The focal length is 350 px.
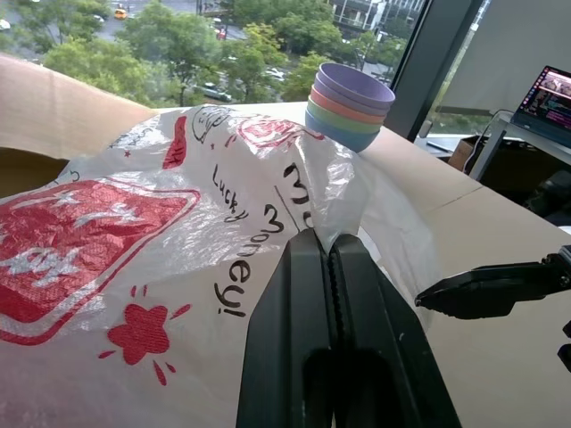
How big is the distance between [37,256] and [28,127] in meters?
0.178

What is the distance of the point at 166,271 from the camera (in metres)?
0.122

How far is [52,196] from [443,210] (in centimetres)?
47.3

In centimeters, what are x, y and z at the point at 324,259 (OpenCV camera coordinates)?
(0.9, 1.1, 8.5)

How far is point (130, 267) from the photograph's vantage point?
127 mm

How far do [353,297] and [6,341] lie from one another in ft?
0.393

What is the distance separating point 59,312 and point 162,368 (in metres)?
0.044

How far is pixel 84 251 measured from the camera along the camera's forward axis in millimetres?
135

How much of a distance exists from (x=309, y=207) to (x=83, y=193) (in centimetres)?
11.4

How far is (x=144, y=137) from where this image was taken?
8.09 inches

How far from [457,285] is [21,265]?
198 millimetres

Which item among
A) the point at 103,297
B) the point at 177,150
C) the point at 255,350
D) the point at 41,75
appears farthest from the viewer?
the point at 41,75

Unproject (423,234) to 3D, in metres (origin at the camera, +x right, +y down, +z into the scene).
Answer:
(0.075, 0.011, 0.193)

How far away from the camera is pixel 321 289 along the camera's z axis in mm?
70

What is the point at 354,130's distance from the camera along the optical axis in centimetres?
50.1

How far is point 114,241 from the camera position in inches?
5.40

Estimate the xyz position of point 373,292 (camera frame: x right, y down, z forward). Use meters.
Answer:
(0.017, 0.016, 0.069)

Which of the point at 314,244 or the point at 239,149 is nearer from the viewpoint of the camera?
the point at 314,244

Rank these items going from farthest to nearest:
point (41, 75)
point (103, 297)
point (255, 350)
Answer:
point (41, 75) > point (103, 297) > point (255, 350)

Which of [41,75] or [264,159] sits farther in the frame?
[41,75]

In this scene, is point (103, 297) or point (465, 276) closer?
point (103, 297)

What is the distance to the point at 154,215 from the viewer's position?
0.146 metres

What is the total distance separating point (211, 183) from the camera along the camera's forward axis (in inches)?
5.85
